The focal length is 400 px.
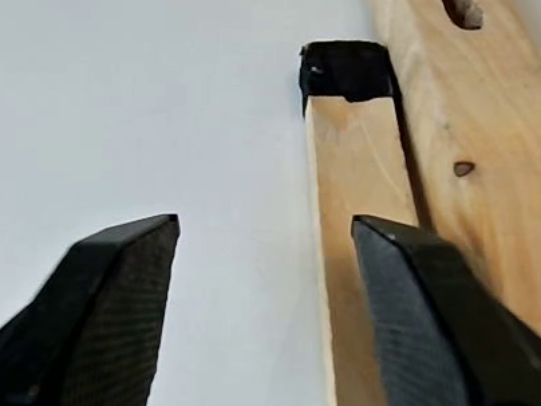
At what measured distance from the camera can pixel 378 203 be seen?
0.122 meters

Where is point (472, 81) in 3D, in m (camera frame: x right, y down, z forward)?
(0.064, -0.039, 0.130)

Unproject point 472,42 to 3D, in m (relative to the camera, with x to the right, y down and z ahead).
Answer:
(0.068, -0.054, 0.139)

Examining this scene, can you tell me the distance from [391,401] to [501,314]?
0.028 m

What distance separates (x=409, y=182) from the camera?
0.125 m

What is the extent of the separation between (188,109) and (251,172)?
0.128 feet

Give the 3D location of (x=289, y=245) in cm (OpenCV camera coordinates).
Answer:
(0.6, 1.4, 13.5)

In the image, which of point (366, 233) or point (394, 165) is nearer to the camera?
point (366, 233)

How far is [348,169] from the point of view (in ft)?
0.419

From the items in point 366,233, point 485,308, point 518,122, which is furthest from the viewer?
point 518,122

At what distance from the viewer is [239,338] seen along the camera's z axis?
12.1 centimetres

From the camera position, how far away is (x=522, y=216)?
0.355 ft

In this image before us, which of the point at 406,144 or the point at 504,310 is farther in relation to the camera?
the point at 406,144

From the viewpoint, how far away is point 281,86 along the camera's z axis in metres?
0.166

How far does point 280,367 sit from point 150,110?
108 mm

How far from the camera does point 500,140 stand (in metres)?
0.119

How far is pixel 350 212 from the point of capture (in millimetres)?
120

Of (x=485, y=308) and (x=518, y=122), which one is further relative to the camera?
(x=518, y=122)

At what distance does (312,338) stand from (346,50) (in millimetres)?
104

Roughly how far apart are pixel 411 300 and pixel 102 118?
139mm

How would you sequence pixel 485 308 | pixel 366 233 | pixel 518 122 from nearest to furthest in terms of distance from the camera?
pixel 485 308
pixel 366 233
pixel 518 122

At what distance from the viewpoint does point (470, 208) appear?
110 millimetres

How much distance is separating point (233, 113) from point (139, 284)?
0.100 meters
